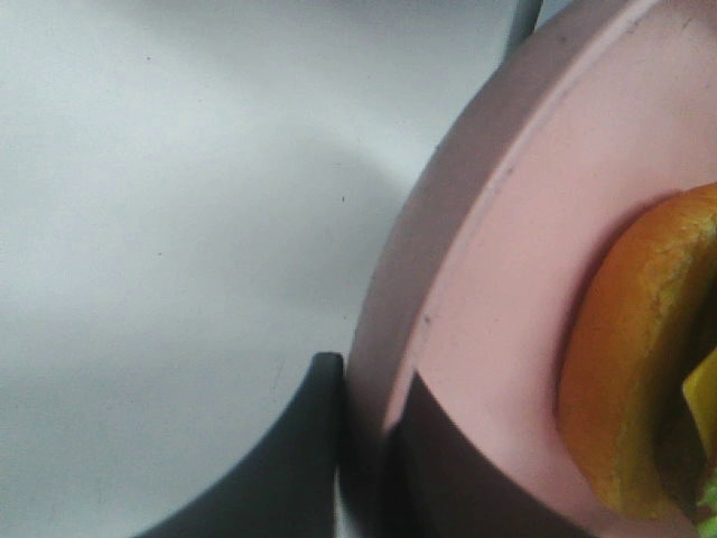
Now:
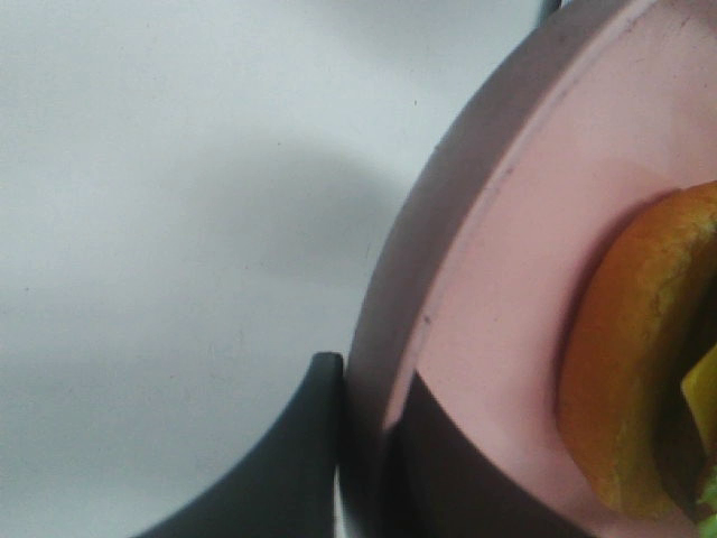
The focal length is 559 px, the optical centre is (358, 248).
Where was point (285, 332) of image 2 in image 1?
[169, 482]
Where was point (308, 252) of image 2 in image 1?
[205, 383]
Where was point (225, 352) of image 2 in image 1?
[82, 517]
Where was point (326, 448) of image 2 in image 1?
on the gripper
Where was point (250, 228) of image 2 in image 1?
[122, 361]
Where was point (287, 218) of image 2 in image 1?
[176, 344]
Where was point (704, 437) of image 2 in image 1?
moved
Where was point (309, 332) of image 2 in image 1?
[204, 478]
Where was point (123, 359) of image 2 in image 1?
out of view
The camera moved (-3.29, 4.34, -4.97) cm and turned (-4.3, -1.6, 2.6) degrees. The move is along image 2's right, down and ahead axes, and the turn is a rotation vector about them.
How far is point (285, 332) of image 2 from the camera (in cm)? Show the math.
In image 1: (169, 482)
Lens distortion: small
Without the rotation = (169, 482) rotated by (4.3, 1.6, -2.6) degrees = (201, 440)
Parallax in y = 440 - 332 = 108 px
Pixels from centre = 440 - 248 = 192 px
Depth = (focal length * move down - pixels from centre * move ahead) / parallax = (559 * 4.34 - 192 * (-4.97)) / 108 = (2426.06 - (-954.24)) / 108 = 3380.3 / 108 = 31.3 cm
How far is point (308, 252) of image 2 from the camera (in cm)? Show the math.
In image 1: (205, 383)
Lens distortion: small
Without the rotation = (205, 383) rotated by (4.3, 1.6, -2.6) degrees = (229, 345)
Parallax in y = 345 - 252 = 93 px
Pixels from centre = 345 - 248 = 97 px
Depth = (focal length * move down - pixels from centre * move ahead) / parallax = (559 * 4.34 - 97 * (-4.97)) / 93 = (2426.06 - (-482.09)) / 93 = 2908.15 / 93 = 31.3 cm
